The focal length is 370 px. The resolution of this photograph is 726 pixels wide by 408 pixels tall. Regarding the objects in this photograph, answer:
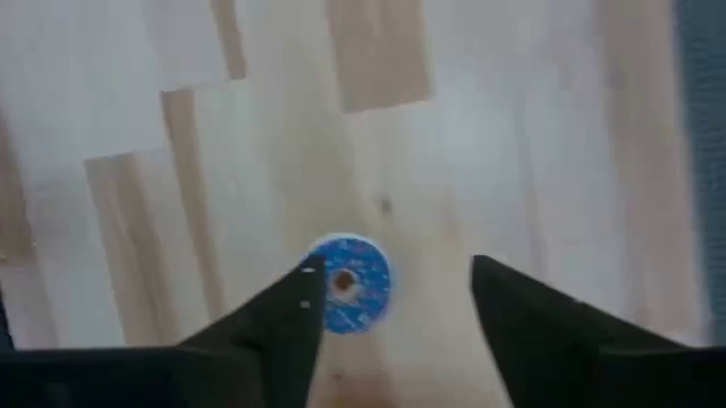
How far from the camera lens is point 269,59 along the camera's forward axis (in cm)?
18.5

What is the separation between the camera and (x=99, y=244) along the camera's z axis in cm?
18.6

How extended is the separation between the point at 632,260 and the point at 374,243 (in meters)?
0.141

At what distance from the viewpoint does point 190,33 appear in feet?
0.599

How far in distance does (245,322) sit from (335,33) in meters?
0.161

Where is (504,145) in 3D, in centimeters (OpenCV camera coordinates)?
(7.4, -3.1, 19.1)

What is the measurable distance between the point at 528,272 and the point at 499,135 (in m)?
0.075

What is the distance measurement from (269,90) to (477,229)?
12.9 centimetres

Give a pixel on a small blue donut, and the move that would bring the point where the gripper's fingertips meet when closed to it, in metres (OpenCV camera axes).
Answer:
[345,282], offset (-0.019, 0.018, 0.067)

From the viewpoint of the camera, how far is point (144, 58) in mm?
182

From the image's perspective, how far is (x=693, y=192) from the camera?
7.76 inches

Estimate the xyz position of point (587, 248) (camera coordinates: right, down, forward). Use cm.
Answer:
(12.0, 2.3, 19.6)

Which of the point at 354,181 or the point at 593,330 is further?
the point at 354,181

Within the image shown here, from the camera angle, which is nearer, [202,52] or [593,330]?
[593,330]

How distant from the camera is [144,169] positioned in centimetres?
18.5

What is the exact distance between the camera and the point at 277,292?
0.262 ft

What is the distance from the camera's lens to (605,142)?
0.635 feet
